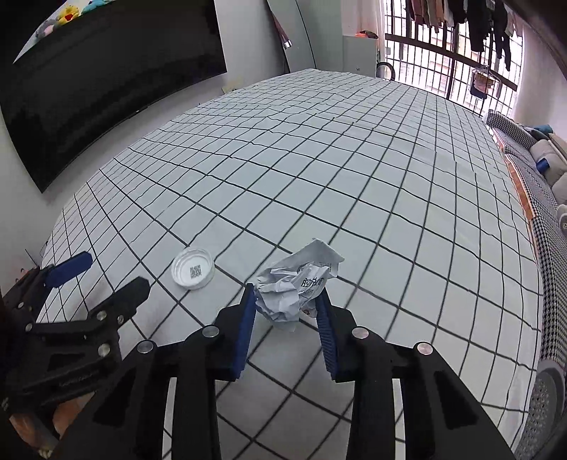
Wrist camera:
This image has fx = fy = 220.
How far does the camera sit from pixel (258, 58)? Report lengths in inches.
53.5 inches
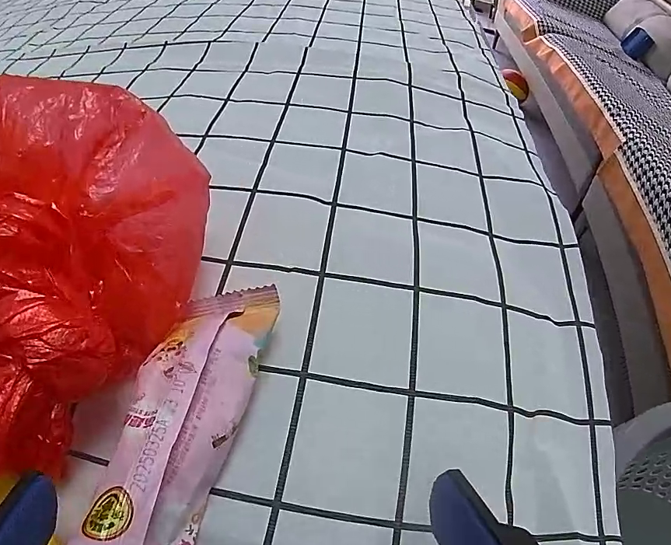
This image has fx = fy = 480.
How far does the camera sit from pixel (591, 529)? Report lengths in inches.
5.1 inches
